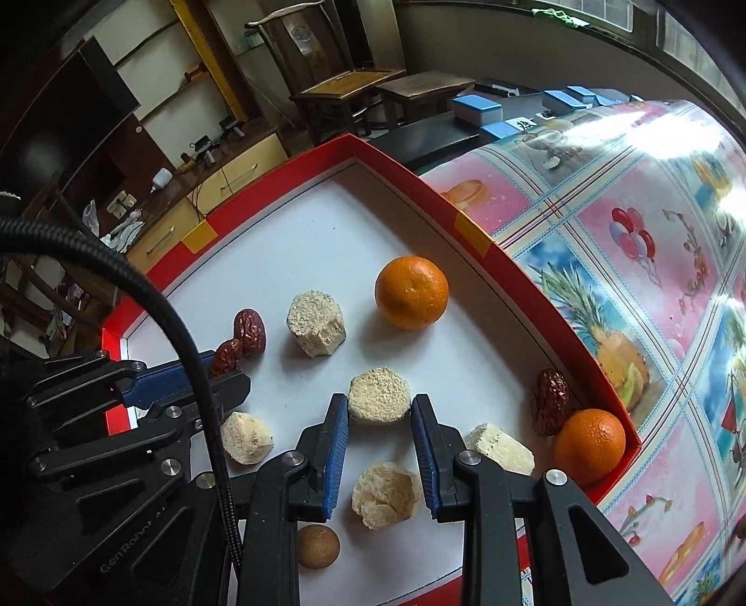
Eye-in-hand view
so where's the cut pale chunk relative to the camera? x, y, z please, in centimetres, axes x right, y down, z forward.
(-2.6, -0.1, 12.8)

